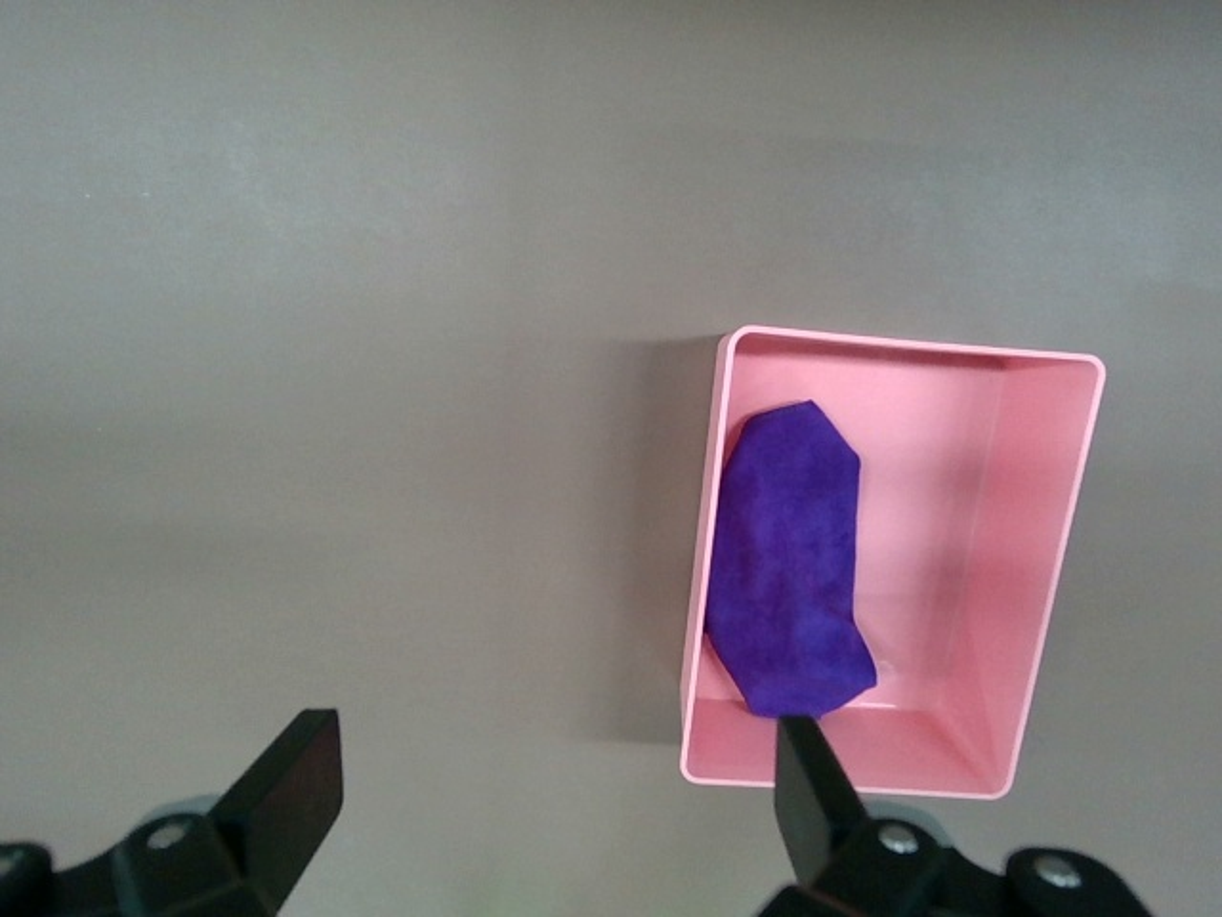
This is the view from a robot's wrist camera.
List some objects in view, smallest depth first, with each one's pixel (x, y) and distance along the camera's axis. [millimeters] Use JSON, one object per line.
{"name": "purple cloth", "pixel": [779, 600], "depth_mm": 569}
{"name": "pink plastic bin", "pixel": [972, 457], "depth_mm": 573}

